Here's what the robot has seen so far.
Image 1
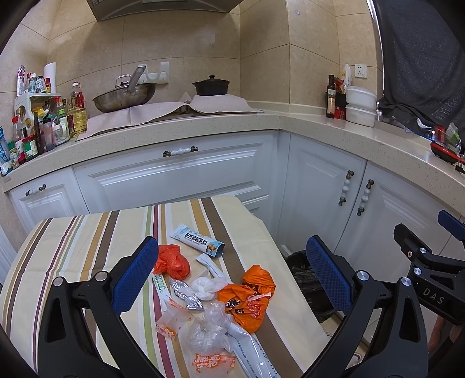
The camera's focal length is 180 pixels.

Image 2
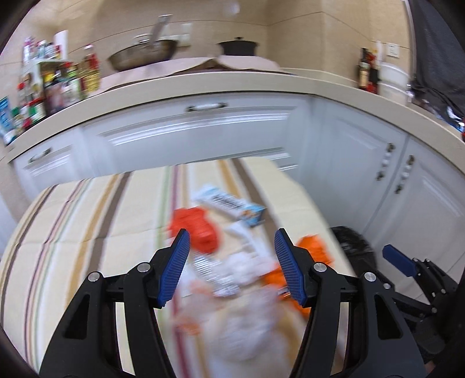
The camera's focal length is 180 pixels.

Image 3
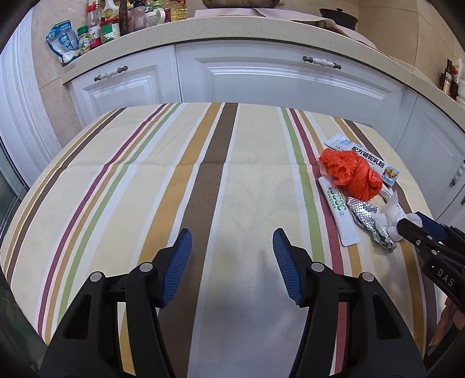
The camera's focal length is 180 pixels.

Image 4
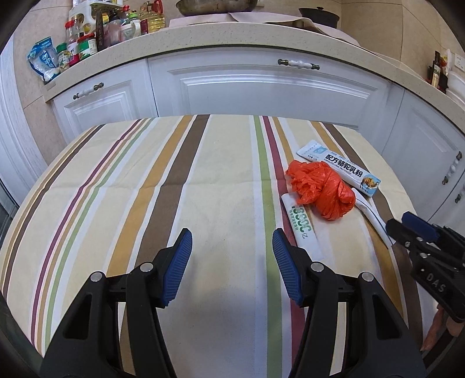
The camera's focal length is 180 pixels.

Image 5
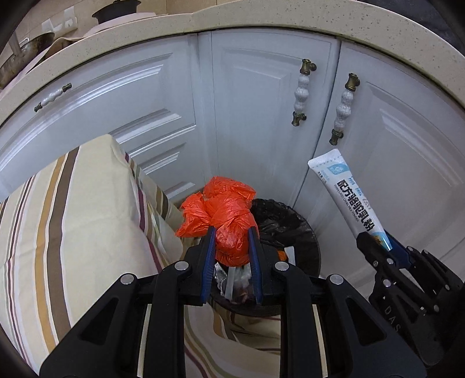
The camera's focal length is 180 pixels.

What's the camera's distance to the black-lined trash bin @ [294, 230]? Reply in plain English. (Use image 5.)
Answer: About 41.2 cm.
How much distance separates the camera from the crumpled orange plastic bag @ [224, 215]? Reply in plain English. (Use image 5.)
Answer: Around 12.5 cm.
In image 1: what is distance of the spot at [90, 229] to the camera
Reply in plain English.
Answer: It's 37.5 cm away.
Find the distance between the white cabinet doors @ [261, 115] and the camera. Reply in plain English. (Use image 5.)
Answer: I'd say 36.8 cm.
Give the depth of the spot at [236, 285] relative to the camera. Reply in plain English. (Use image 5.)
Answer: About 36.1 cm from the camera.
